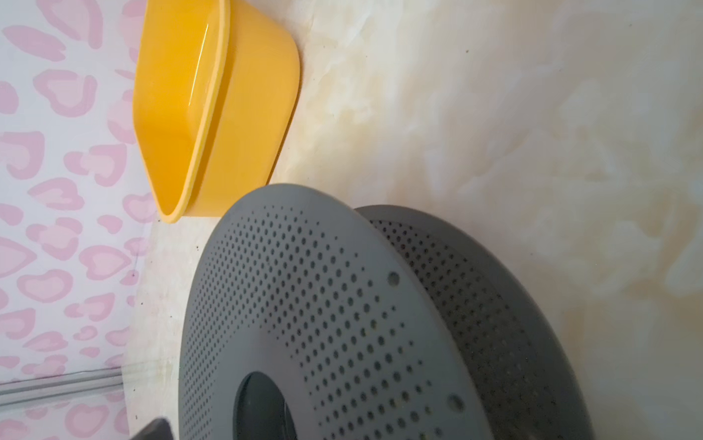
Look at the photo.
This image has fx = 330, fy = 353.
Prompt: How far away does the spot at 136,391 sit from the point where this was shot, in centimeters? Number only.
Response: 54.0

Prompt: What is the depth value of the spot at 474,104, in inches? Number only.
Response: 5.9

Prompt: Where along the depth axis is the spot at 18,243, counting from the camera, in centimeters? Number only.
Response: 47.6

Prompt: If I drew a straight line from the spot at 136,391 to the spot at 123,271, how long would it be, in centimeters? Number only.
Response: 20.1

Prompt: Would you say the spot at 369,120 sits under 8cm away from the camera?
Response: no

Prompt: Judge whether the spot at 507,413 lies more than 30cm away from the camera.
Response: no

